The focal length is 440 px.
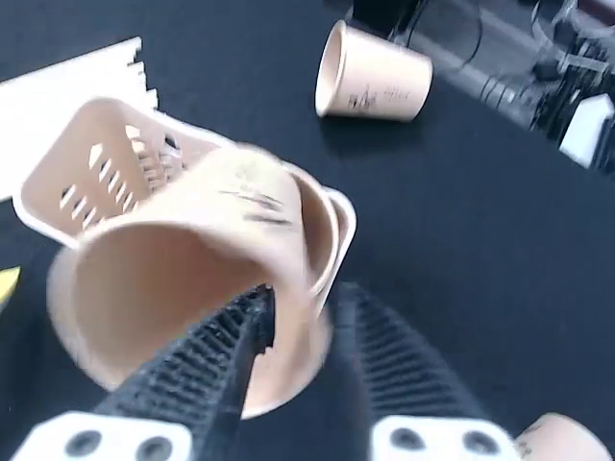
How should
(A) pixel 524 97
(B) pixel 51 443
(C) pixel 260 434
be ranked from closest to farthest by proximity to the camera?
(B) pixel 51 443 < (C) pixel 260 434 < (A) pixel 524 97

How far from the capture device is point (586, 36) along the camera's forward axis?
1461 mm

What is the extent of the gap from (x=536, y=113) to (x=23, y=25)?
4.282 ft

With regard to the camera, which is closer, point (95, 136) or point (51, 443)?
point (51, 443)

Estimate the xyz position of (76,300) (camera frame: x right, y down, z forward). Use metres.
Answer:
(-0.078, 0.026, 0.153)

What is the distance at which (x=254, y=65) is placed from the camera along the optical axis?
0.419m

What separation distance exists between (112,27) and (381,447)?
0.450m

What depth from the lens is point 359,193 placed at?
1.284ft

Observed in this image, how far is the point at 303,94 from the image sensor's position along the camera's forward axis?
41.5 cm

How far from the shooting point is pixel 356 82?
1.225 ft

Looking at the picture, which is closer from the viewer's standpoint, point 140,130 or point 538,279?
point 140,130

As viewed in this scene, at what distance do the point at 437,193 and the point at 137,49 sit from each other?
0.309m

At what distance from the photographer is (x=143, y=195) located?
294 millimetres

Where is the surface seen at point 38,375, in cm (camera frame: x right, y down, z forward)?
(-19.2, 11.0, 31.9)

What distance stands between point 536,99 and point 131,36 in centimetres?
136.2

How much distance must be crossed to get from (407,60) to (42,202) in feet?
1.005

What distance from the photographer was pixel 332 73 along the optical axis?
41.4cm

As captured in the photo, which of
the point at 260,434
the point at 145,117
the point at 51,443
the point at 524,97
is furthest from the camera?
the point at 524,97

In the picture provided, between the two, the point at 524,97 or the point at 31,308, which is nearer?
the point at 31,308

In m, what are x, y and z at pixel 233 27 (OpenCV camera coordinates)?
(-0.067, -0.194, 0.430)

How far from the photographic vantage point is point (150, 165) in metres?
0.273

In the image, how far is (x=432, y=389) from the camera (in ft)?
0.298

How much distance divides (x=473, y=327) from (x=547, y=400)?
8.0cm
